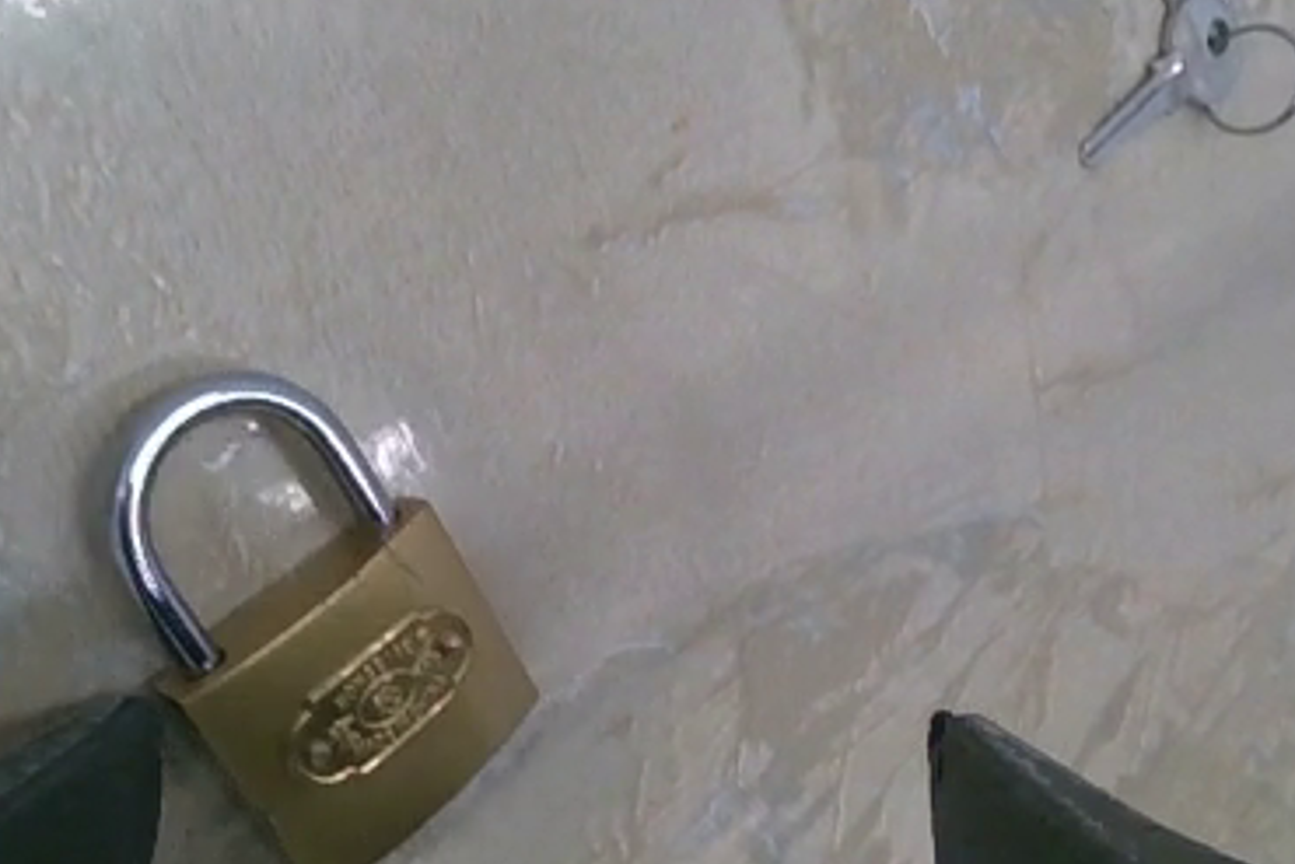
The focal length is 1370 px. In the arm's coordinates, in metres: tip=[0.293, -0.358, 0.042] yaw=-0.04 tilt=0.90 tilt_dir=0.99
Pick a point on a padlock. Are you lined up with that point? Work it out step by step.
Padlock: pixel (362, 683)
Spot straight below the gripper: (458, 707)
Gap right in the image ≈ -0.012 m
Gap up in the image ≈ 0.005 m
Image right, in the arm's axes = (cos(yaw), sin(yaw)) = (cos(-0.04), sin(-0.04)) = (0.999, -0.040)
Image up, in the arm's axes = (-sin(yaw), cos(yaw)) = (0.040, 0.999)
Move = gap right × image right + gap up × image up = -0.012 × (0.999, -0.040) + 0.005 × (0.040, 0.999) = (-0.012, 0.005) m
Target = tip + move = (0.293, -0.358) + (-0.012, 0.005) = (0.281, -0.353) m
Distance to move = √((-0.012)² + 0.005²) = 0.013 m
Lined up (within 0.02 m)? 0.013 < 0.02, so yes
